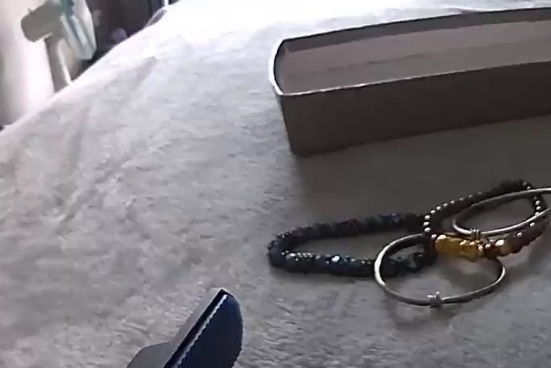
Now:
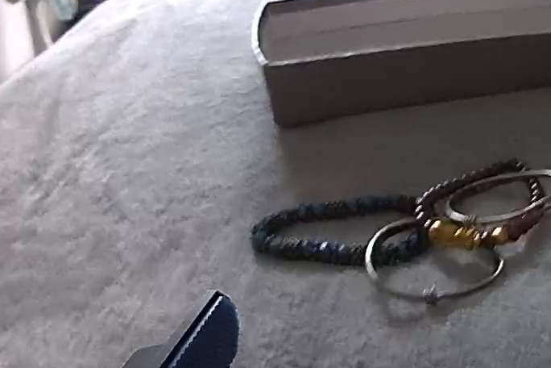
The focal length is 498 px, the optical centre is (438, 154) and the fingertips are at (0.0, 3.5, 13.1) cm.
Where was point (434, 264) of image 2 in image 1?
[441, 274]
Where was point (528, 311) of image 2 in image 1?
[528, 313]
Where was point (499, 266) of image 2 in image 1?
[501, 274]
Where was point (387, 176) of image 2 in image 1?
[398, 197]
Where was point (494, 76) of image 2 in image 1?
[494, 104]
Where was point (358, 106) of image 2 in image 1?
[369, 135]
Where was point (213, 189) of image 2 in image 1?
[233, 211]
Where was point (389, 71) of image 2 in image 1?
[402, 101]
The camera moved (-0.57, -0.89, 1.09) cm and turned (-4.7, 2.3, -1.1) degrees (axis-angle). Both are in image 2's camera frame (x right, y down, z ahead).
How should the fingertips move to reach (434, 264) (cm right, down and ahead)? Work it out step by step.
Same point in image 1: (441, 274)
Lens distortion: small
With the camera's turn undone = (441, 274) rotated by (4.7, -2.3, 1.1) degrees = (419, 231)
Parallax in y = 231 - 264 = -33 px
Pixels from centre = 231 - 154 = 77 px
Depth = (focal length * move down - pixels from centre * move ahead) / parallax = (498 * (-0.89) - 77 * 1.09) / (-33) = (-443.22 - 83.93) / (-33) = -527.15 / (-33) = 16.0 cm
Right of the camera = (x - centre x) * depth / focal length = (434 - 438) * 16.0 / 498 = -0.1 cm
Down from the camera = (y - centre y) * depth / focal length = (264 - 154) * 16.0 / 498 = 3.5 cm
From the fingertips = (right, down, depth) - fingertips = (-0.1, 3.5, 16.0) - (0.0, 3.5, 13.1) = (-0.1, 0.0, 2.9) cm
Between the fingers? no
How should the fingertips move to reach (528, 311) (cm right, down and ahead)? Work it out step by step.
Same point in image 1: (528, 313)
Lens distortion: small
With the camera's turn undone = (528, 313) rotated by (4.7, -2.3, 1.1) degrees = (503, 270)
Parallax in y = 270 - 311 = -41 px
Pixels from centre = 270 - 154 = 116 px
Depth = (focal length * move down - pixels from centre * move ahead) / parallax = (498 * (-0.89) - 116 * 1.09) / (-41) = (-443.22 - 126.44) / (-41) = -569.66 / (-41) = 13.9 cm
Right of the camera ≈ 2.6 cm
Down from the camera ≈ 4.6 cm
From the fingertips = (right, down, depth) - fingertips = (2.6, 4.6, 13.9) - (0.0, 3.5, 13.1) = (2.6, 1.1, 0.8) cm
Between the fingers? maybe
